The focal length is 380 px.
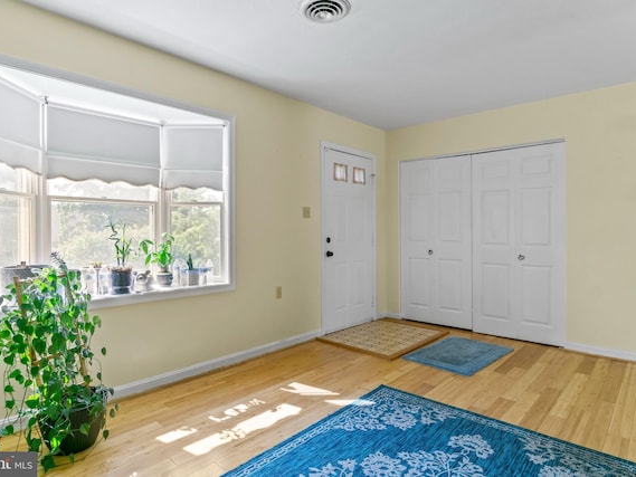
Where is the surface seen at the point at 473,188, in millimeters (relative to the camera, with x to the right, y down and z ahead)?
(1832, -593, 4534)

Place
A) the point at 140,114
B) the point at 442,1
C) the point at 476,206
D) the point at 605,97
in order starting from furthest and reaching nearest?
the point at 476,206
the point at 605,97
the point at 140,114
the point at 442,1

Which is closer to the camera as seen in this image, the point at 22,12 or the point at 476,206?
the point at 22,12

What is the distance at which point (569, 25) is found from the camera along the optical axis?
2.57m

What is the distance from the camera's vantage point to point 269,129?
3.79m

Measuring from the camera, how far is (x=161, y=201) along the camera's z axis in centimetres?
322

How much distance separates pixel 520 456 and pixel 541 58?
2877 millimetres

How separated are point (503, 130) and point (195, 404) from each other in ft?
13.4

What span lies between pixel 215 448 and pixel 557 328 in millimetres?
3538

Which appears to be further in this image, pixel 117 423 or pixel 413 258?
pixel 413 258

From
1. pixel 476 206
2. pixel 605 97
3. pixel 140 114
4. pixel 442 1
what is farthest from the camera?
pixel 476 206

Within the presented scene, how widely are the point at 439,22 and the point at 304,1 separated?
91 cm

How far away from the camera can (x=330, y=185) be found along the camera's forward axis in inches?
176

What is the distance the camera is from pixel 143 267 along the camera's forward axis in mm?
3121

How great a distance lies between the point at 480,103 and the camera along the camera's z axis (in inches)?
163

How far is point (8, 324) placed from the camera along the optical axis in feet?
6.02

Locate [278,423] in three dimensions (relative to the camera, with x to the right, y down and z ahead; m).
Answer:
(-0.24, 1.16, 2.40)

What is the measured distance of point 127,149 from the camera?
3019 millimetres

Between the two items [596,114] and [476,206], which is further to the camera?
[476,206]

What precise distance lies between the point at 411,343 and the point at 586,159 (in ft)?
8.21

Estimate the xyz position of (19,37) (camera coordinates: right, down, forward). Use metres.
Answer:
(-1.81, -1.22, 2.33)

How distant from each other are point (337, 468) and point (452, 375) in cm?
160

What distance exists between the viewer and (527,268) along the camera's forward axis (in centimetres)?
415
